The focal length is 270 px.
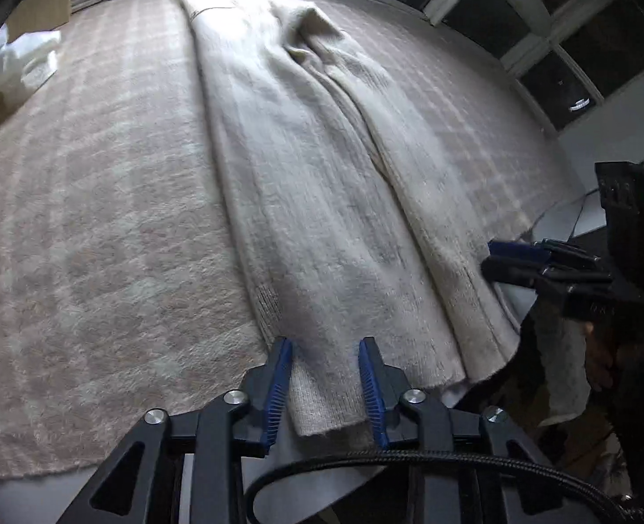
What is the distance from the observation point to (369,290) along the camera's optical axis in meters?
0.148

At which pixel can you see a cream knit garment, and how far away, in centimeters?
(314, 203), 15.3 centimeters

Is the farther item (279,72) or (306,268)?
(279,72)

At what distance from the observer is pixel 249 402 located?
0.075 metres

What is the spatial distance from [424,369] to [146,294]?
162 mm

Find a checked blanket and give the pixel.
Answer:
(87, 221)

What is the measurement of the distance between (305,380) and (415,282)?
91 millimetres

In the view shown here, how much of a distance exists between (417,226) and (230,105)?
15.4 centimetres

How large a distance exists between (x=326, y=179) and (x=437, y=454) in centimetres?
15.1

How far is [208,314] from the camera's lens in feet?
0.414

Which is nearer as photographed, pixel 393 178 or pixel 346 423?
pixel 346 423

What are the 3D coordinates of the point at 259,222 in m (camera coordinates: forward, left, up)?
(0.139, 0.033, 0.020)

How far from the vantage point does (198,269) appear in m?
0.131

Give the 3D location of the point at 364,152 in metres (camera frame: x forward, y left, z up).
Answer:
(0.181, -0.030, 0.078)

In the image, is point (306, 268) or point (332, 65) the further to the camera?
point (332, 65)

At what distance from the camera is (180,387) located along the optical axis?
109 millimetres

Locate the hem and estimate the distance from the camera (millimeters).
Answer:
(327,399), 122 millimeters

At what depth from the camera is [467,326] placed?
168 millimetres

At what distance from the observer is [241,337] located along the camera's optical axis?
0.419ft

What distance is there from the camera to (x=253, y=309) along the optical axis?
134mm
